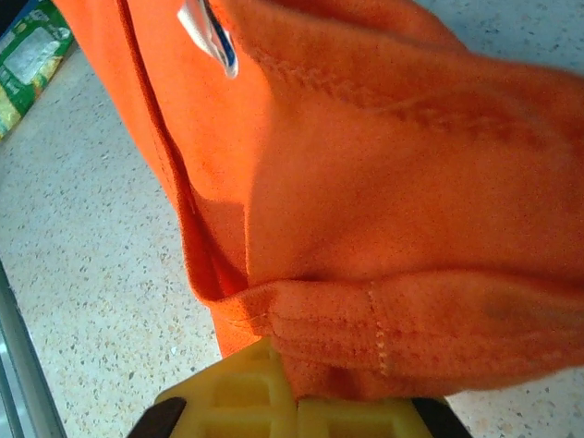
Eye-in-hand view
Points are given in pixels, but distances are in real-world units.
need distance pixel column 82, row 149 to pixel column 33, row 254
0.102m.
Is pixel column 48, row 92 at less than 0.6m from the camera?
Yes.
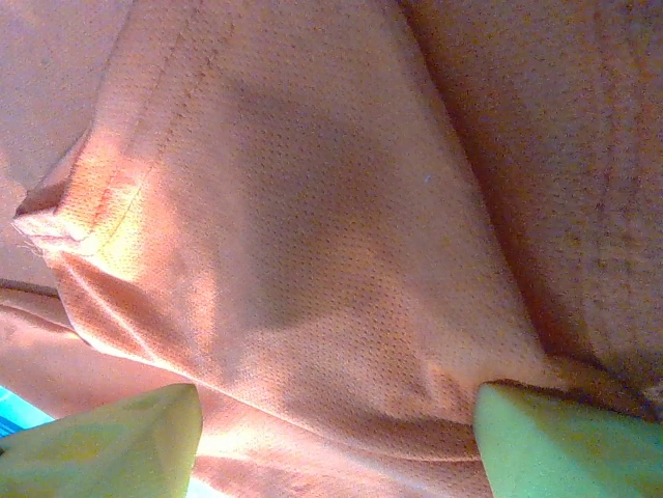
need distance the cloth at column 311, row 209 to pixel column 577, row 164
0.050m.
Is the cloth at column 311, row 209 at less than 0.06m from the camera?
No.
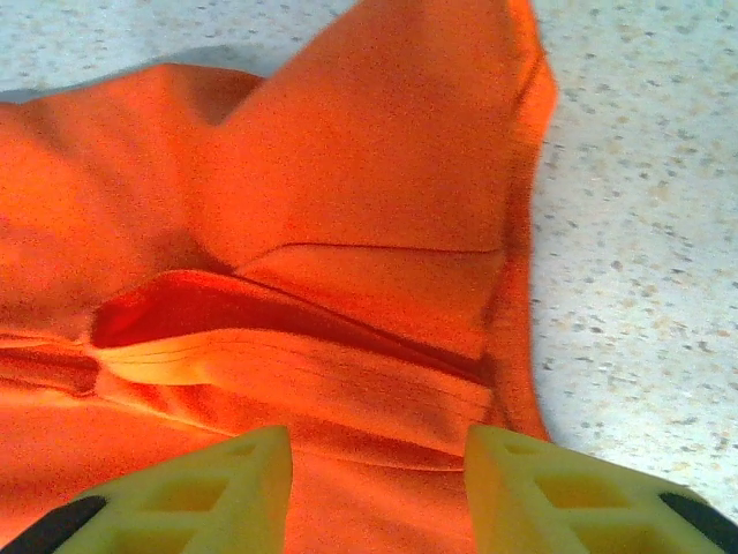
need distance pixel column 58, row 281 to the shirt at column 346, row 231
0.143m.
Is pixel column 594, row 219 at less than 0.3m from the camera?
Yes.
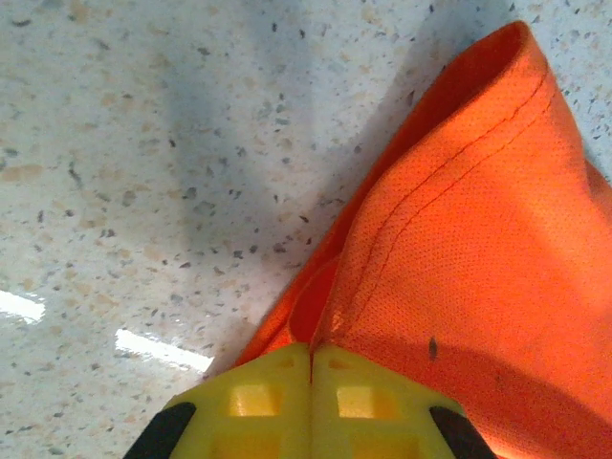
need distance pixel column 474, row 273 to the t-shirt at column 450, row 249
0.017m.
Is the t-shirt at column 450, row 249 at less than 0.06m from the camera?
No.
